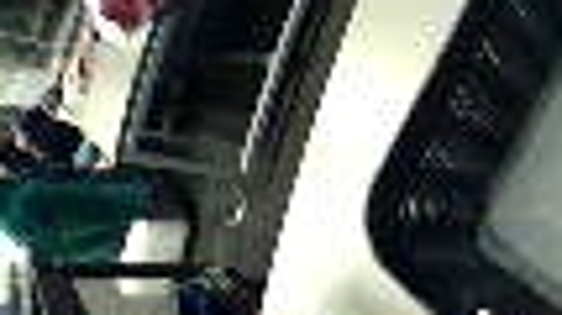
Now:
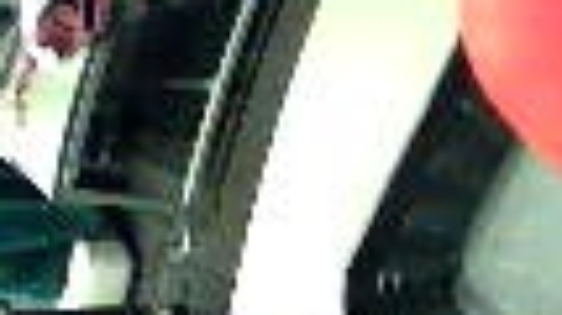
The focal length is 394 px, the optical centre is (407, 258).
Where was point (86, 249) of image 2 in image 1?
[145, 211]
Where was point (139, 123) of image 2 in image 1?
[200, 94]
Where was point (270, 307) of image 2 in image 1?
[312, 249]
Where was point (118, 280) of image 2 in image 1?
[175, 241]
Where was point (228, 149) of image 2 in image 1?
[285, 120]
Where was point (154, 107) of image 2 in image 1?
[216, 79]
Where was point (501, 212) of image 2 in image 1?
[523, 160]
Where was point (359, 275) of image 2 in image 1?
[381, 194]
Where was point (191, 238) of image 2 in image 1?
[247, 204]
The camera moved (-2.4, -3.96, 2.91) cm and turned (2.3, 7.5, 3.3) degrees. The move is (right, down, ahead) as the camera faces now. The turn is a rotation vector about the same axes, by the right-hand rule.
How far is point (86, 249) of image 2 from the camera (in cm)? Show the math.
Match in image 1: (145, 211)
Lens distortion: too large to triangulate
Estimated depth ~ 146.7 cm
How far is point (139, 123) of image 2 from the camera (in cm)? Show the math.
Match in image 1: (200, 94)
Lens distortion: too large to triangulate
Estimated depth ~ 178.4 cm
